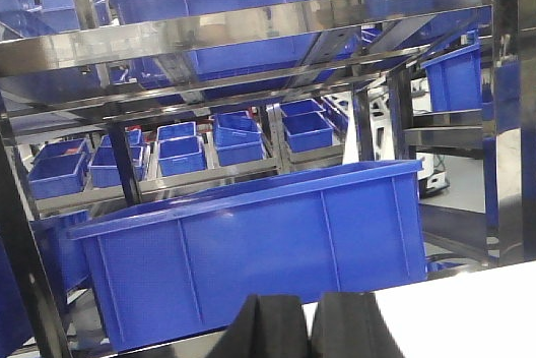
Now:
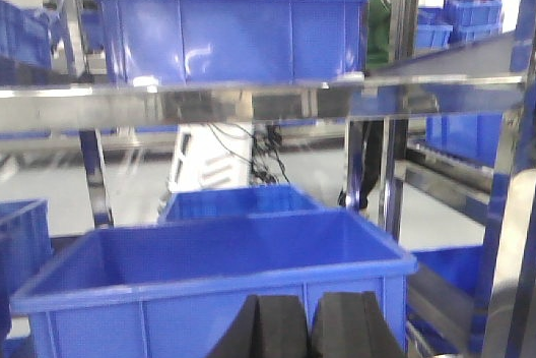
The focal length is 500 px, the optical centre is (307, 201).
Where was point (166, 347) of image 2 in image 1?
[206, 262]
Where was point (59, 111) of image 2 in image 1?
[91, 47]
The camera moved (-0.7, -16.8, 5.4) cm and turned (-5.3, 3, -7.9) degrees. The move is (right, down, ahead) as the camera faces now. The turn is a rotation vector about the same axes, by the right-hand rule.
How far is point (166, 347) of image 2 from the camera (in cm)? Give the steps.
Match in image 1: (206, 262)
Lens distortion: small
Without the rotation = (206, 262) rotated by (5.3, -3, 7.9) degrees = (175, 200)
Shift in y = 200 − 347 = -147 px
Pixels from centre = 200 − 201 = -1 px
Depth = (focal length × move down − pixels from centre × move ahead) / shift = (500 × (-16.8) − (-1) × 5.4) / (-147) = (-8400 − (-5.4)) / (-147) = -8394.6 / (-147) = 57.1 cm
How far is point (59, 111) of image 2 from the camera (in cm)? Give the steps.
Match in image 1: (91, 47)
Lens distortion: small
Without the rotation = (91, 47) rotated by (5.3, -3, 7.9) degrees = (79, -42)
Shift in y = -42 − 111 = -153 px
Pixels from centre = -42 − 201 = -243 px
Depth = (focal length × move down − pixels from centre × move ahead) / shift = (500 × (-16.8) − (-243) × 5.4) / (-153) = (-8400 − (-1312.2)) / (-153) = -7087.8 / (-153) = 46.3 cm
